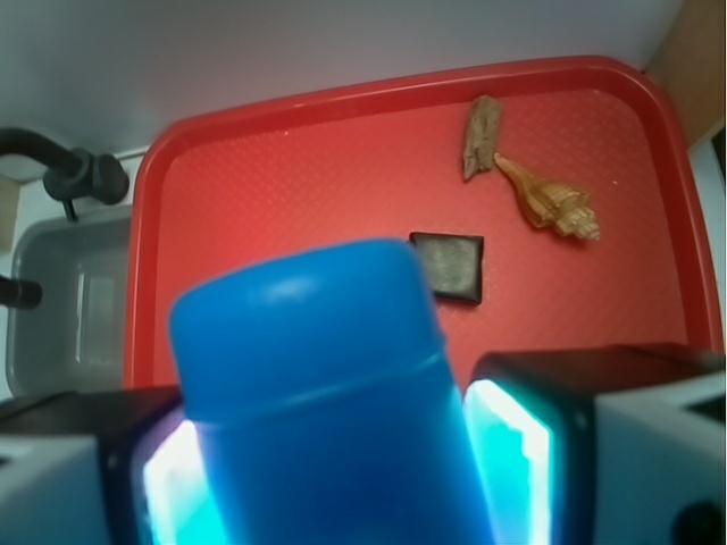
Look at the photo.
1. what is distance of the red tray at pixel (285,170) to the camera
[centimeters] Round it. Answer in a sentence.
The distance between the camera and the red tray at pixel (285,170) comes out to 30cm.
2. The spot at (596,253) is how far from the camera? [centimeters] Round it. Answer in a sentence.
Seen from the camera, the spot at (596,253) lies at a depth of 25cm.
